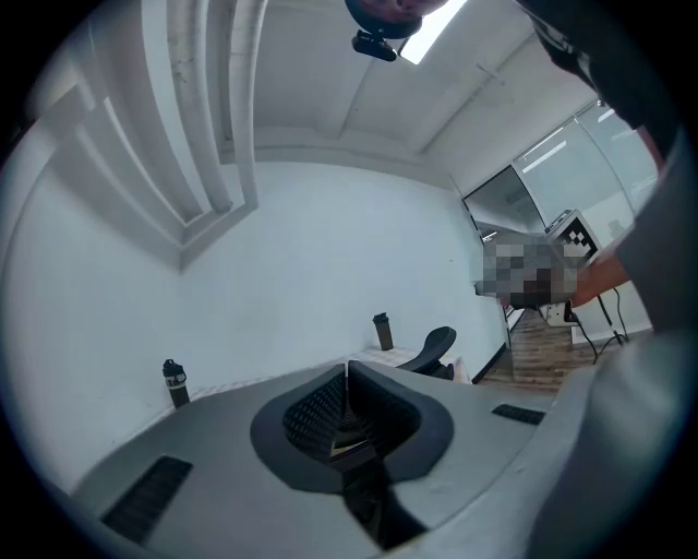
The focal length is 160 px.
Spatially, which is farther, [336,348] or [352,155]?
[352,155]

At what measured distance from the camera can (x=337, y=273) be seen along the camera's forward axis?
1.182 m

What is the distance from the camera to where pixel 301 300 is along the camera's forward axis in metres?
1.042

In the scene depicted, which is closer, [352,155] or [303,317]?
[303,317]

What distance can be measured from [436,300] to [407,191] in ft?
4.332

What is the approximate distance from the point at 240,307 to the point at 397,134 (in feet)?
10.203

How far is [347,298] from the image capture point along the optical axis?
45.50 inches

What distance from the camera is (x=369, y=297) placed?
121.5 cm

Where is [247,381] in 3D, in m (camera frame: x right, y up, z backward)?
(-0.604, -0.598, -0.786)

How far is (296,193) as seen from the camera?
49.25 inches

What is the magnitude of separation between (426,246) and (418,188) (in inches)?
35.87

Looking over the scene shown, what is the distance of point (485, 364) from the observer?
1521 mm

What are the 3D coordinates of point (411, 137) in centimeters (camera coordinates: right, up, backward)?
(102.5, 237.2, -212.8)

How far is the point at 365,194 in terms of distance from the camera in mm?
1518

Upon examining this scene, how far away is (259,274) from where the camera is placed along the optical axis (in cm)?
98.9

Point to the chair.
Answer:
[436, 347]

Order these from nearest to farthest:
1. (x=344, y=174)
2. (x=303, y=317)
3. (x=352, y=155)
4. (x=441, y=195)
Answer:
(x=303, y=317)
(x=344, y=174)
(x=352, y=155)
(x=441, y=195)

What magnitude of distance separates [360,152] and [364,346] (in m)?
2.269
